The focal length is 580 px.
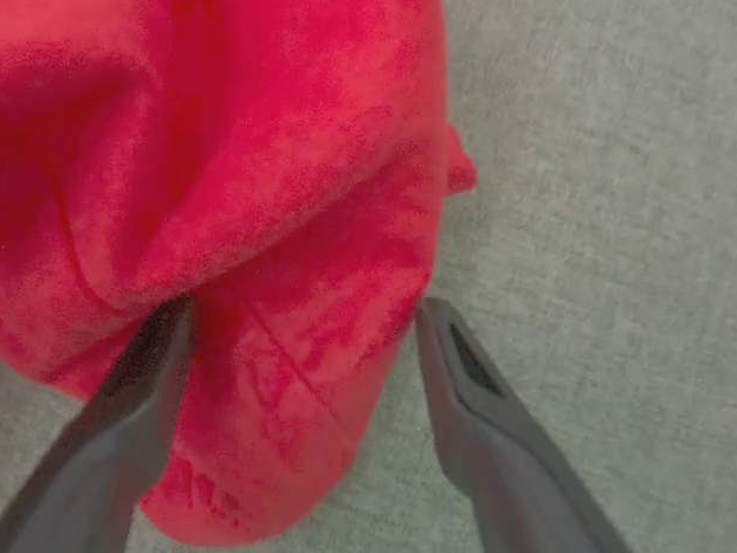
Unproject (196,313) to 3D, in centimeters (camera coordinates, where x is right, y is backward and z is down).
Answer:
(-3.0, -10.0, 0.6)

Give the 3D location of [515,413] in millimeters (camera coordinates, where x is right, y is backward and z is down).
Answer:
(19, -84, 19)

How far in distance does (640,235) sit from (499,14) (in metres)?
0.062

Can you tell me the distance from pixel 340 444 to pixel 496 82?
91mm

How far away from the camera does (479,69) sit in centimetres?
14.0

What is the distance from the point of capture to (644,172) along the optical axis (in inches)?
5.67

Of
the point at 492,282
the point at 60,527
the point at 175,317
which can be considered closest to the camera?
the point at 60,527

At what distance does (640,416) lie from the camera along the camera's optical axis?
13.4 centimetres

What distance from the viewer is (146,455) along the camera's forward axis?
80 millimetres

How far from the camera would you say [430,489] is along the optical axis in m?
0.123

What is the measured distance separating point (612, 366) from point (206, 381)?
0.087 metres

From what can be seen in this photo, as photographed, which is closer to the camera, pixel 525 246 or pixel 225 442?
pixel 225 442

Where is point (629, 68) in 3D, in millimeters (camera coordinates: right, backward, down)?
(64, -149, -52)

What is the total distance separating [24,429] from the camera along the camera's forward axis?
110mm

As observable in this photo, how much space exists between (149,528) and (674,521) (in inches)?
4.26

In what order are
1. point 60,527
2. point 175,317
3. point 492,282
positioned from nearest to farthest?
point 60,527 < point 175,317 < point 492,282

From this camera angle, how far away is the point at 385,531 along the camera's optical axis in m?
0.121

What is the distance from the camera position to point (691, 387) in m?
0.138

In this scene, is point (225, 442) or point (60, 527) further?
point (225, 442)

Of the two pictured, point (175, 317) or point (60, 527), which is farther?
point (175, 317)

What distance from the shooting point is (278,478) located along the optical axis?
0.103 metres

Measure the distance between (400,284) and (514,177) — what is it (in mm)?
50

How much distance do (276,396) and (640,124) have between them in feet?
0.359
